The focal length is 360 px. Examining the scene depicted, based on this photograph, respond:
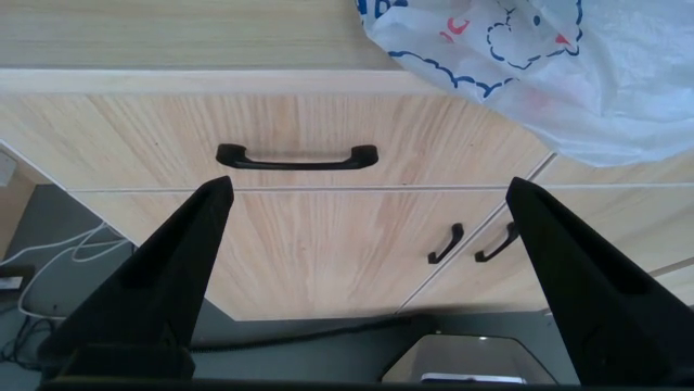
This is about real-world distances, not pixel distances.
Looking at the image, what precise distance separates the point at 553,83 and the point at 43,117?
12.84 inches

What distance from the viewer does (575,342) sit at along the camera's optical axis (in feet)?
0.301

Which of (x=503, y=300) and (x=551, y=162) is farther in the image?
(x=503, y=300)

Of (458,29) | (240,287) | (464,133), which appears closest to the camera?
(458,29)

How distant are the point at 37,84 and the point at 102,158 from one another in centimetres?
8.2

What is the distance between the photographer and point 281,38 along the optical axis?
9.00 inches

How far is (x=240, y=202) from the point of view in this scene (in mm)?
376

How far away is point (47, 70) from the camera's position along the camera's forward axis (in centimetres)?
21.8

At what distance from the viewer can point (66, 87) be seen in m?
0.230

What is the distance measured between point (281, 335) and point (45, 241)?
0.730 m

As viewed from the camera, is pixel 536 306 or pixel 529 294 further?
pixel 536 306

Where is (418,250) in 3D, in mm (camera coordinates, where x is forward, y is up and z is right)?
(539, -78, 106)

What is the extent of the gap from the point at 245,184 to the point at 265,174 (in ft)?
0.089

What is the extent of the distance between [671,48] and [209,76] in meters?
0.242

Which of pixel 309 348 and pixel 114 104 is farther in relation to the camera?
pixel 309 348

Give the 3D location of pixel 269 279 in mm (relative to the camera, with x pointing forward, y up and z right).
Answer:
(635, -144, -136)

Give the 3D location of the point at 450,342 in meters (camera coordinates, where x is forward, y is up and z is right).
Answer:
(0.850, -0.342, 0.244)

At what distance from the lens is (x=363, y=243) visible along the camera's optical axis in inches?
19.64

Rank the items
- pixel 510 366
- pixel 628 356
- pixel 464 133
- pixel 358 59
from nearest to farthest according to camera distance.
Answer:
pixel 628 356 < pixel 358 59 < pixel 464 133 < pixel 510 366

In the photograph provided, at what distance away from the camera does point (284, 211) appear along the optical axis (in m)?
0.399

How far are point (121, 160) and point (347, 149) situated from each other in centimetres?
18.9

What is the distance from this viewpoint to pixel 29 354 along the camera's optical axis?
0.908 m

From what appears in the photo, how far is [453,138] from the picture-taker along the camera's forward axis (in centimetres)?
29.8
